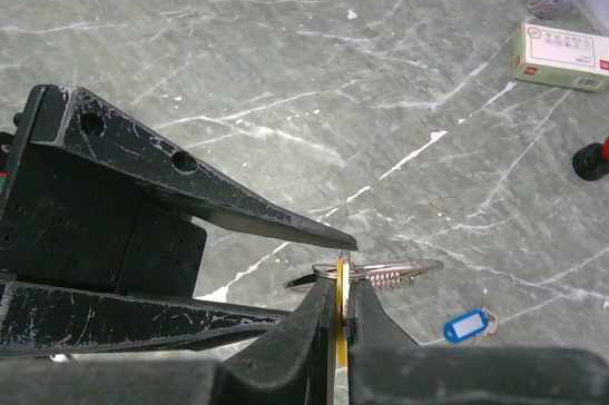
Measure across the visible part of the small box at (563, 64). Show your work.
Physical size ≈ 6.2 cm
Endpoints: (560, 86), (568, 31)
Size in pixels = √((568 - 560)² + (86 - 31)²) = 56 px
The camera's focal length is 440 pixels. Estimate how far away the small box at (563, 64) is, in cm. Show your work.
Distance = focal length · physical size / size in pixels = 440 · 6.2 / 56 = 48.7 cm
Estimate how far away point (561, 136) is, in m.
0.52
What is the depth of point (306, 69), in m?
0.49
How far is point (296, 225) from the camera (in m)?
0.18
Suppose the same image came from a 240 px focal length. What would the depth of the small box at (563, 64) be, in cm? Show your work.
Distance = focal length · physical size / size in pixels = 240 · 6.2 / 56 = 26.6 cm
